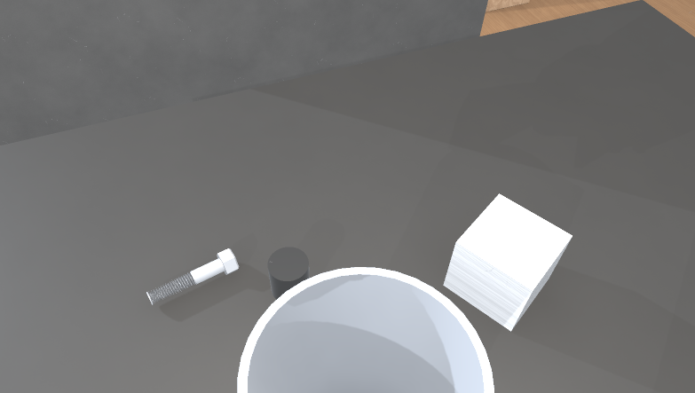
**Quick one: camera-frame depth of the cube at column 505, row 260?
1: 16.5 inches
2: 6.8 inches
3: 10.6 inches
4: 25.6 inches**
3

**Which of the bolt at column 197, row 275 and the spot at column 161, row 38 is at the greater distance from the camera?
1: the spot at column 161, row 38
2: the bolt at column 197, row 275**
1

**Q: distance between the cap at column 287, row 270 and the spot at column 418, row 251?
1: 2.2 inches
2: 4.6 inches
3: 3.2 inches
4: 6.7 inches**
3

